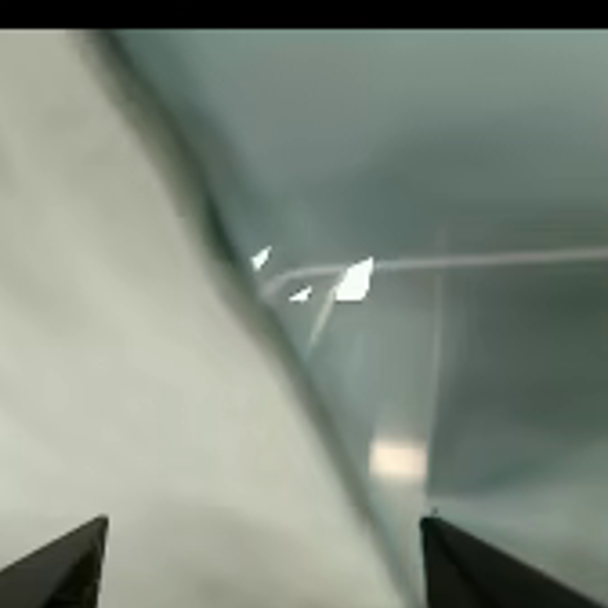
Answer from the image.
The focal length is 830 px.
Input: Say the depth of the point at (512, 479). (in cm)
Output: Around 16.7 centimeters.
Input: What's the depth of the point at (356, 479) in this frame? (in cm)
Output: About 19.1 centimeters from the camera.
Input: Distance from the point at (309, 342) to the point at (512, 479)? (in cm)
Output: 4.9 centimeters
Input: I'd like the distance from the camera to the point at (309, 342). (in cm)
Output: Roughly 16.5 centimeters from the viewpoint.
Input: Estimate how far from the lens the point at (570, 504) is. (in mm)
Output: It's 165 millimeters away.
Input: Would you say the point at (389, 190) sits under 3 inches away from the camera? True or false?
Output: False.
